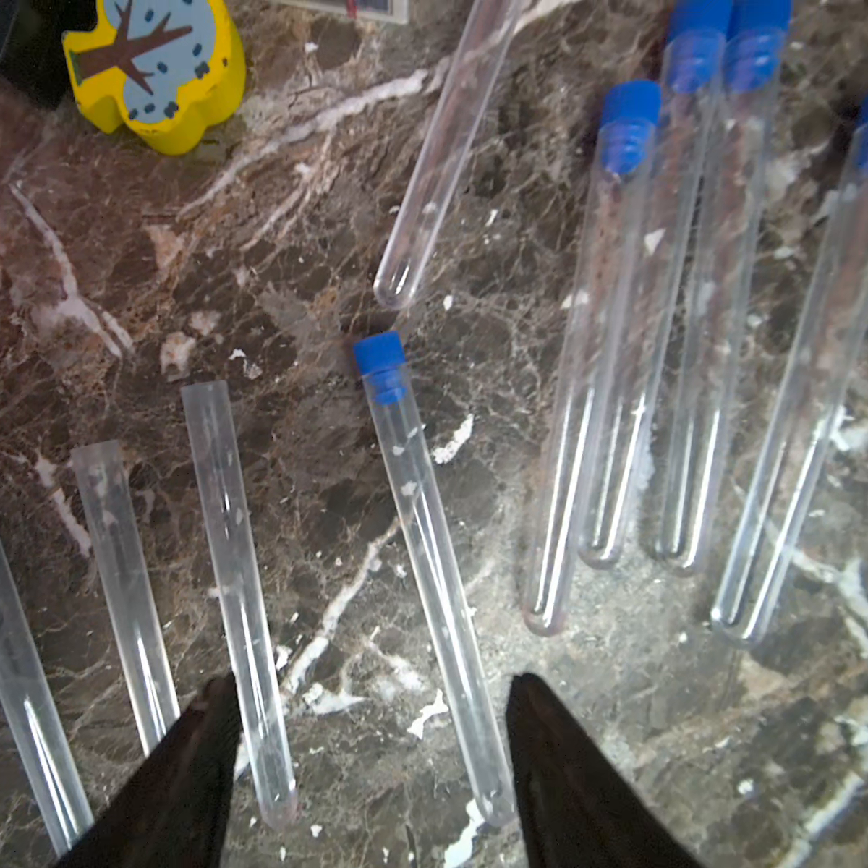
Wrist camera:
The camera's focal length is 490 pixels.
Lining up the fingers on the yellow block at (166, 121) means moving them three inches to the left and four inches up.
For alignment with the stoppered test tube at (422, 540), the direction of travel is right.
